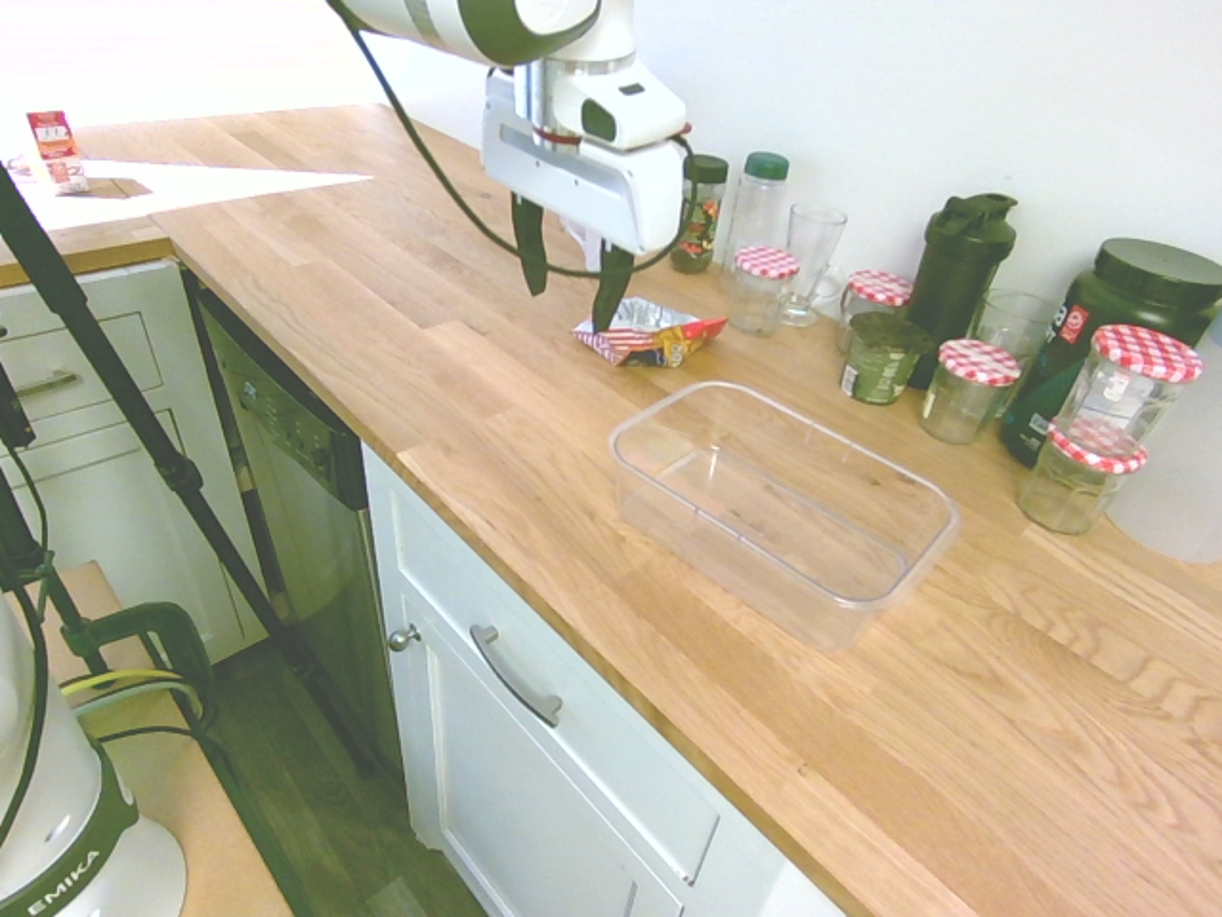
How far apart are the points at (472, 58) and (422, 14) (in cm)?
3.5
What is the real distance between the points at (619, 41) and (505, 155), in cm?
15.1
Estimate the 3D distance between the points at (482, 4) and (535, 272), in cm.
28.5
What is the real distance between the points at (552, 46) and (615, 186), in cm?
12.3
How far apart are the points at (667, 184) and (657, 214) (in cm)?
2.2
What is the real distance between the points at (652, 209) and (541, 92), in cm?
11.0
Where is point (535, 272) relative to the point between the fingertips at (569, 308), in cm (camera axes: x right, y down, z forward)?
-3.1, -3.3, 0.1
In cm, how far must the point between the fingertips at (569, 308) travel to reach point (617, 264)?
9.4
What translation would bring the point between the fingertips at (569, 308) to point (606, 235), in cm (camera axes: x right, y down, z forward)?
3.4, -3.5, -10.3
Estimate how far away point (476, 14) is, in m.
0.409
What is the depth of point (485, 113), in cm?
61.1
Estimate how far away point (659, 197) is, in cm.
53.2
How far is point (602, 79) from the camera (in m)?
0.511
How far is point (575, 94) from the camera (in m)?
0.507
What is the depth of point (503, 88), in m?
0.599
